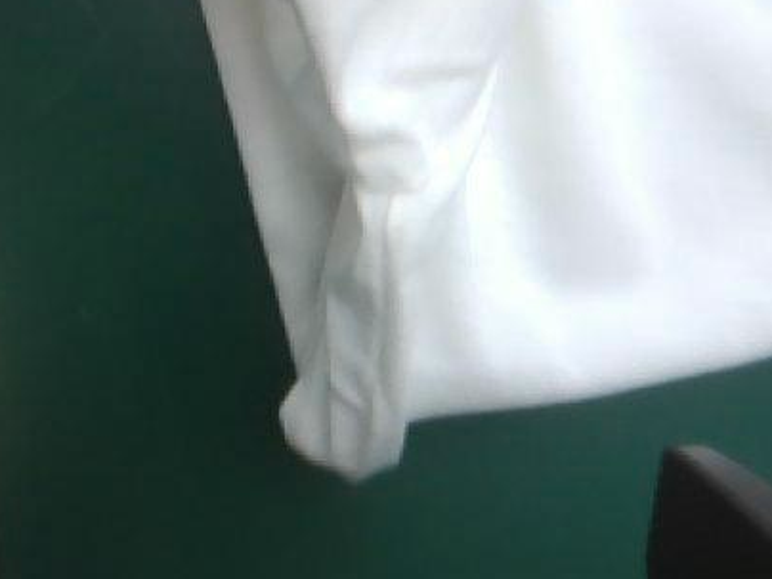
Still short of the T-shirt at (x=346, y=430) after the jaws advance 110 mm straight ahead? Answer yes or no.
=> No
